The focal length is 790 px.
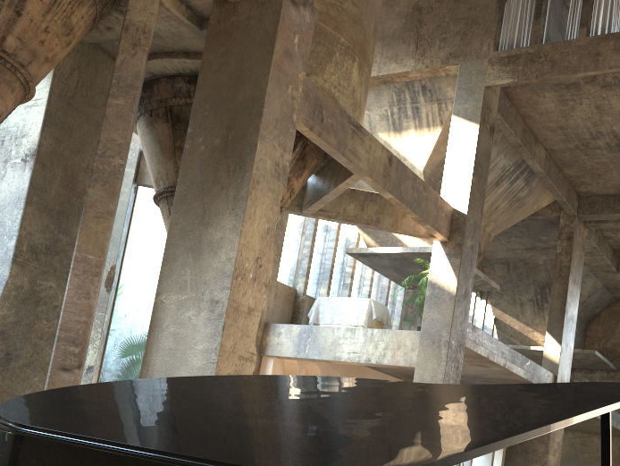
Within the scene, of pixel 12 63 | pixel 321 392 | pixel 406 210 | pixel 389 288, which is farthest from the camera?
pixel 389 288

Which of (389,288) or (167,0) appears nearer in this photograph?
(167,0)

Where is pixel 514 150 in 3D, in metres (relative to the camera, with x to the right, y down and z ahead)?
(4.82, -1.91, 18.93)

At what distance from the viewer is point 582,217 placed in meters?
21.4

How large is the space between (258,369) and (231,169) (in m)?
8.88

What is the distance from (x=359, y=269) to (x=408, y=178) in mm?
48337

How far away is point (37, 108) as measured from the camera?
10830 millimetres

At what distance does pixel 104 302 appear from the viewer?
13842mm

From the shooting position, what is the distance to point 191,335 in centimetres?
834

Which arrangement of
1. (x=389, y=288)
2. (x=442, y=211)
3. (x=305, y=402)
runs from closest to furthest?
(x=305, y=402), (x=442, y=211), (x=389, y=288)

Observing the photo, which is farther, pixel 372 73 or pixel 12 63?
pixel 372 73

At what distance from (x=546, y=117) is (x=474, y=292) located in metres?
10.1

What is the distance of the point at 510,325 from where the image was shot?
27.8 m

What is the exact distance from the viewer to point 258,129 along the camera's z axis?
875 centimetres

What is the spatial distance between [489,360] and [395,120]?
220 inches

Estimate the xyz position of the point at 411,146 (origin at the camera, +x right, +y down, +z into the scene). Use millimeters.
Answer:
(2209, -1857, 17498)

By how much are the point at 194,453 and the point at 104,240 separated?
7997 mm

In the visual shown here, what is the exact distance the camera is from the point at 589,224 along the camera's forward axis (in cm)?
2184

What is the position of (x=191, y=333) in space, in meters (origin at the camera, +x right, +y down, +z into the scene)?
(-1.27, 1.07, 8.35)

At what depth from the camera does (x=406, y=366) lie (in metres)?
14.9

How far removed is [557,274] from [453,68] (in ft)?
24.5

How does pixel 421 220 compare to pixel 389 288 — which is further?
pixel 389 288

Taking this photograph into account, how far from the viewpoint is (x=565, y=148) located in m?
18.8
